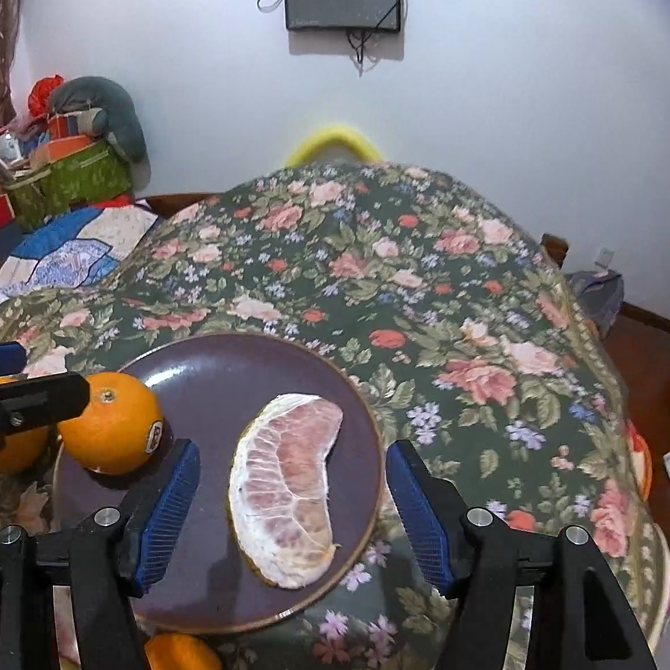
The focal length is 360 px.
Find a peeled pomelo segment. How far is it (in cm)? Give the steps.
Location: (277, 491)
Edge pixels: (229, 487), (327, 493)
Apparent size = √((327 − 229)² + (493 − 487)²) = 98 px
Physical size ≈ 4.8 cm
Depth = focal length × physical size ÷ apparent size = 360 × 4.8 ÷ 98 = 17.6 cm
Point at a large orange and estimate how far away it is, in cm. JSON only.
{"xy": [117, 434], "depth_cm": 16.8}
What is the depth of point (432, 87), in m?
0.903
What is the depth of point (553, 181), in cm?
96.9
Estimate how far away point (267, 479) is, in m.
0.165
